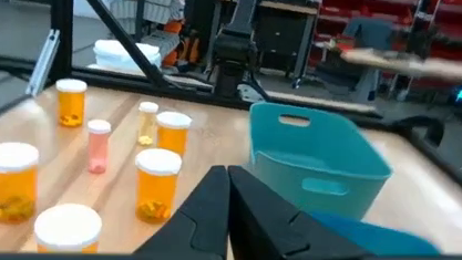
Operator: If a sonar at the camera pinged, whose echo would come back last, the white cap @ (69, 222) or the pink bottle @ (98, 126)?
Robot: the pink bottle
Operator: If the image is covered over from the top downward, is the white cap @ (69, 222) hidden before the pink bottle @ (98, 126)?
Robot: no
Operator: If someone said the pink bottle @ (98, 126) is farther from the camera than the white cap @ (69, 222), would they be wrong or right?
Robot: right
